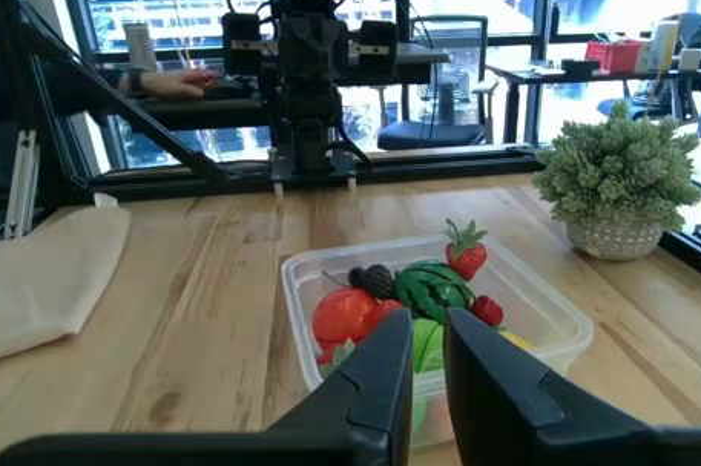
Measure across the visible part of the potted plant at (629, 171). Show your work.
Real span ≈ 14.0 cm
Opposite edges: (559, 220), (683, 135)
Apparent span = √((683 − 559)² + (220 − 135)²) = 150 px
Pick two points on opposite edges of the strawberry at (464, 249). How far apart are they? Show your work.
Real span ≈ 3.1 cm
Opposite edges: (447, 249), (485, 249)
Apparent span = 485 − 447 = 38 px
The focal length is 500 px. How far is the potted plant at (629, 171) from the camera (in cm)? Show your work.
Depth = focal length × real span / apparent span = 500 × 14.0 / 150 = 46.7 cm
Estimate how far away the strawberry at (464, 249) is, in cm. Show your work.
Depth = focal length × real span / apparent span = 500 × 3.1 / 38 = 40.8 cm
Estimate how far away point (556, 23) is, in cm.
348.6
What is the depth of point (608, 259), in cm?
54.0
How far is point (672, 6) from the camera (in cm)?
340.3
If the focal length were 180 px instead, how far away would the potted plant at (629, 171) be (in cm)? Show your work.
Depth = focal length × real span / apparent span = 180 × 14.0 / 150 = 16.8 cm
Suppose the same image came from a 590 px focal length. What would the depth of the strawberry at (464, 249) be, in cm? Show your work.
Depth = focal length × real span / apparent span = 590 × 3.1 / 38 = 48.1 cm
